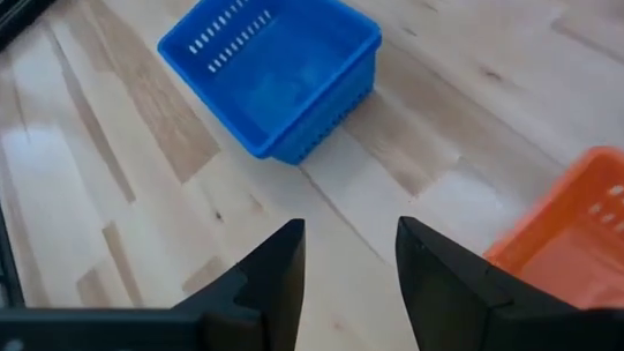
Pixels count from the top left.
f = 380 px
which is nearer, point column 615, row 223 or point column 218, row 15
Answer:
Point column 615, row 223
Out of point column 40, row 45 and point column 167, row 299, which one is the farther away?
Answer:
Point column 40, row 45
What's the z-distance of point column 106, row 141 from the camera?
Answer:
Roughly 386 mm
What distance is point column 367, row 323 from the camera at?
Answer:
Roughly 237 mm
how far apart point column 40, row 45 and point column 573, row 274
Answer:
Roughly 638 mm
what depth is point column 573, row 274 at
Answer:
Roughly 205 mm
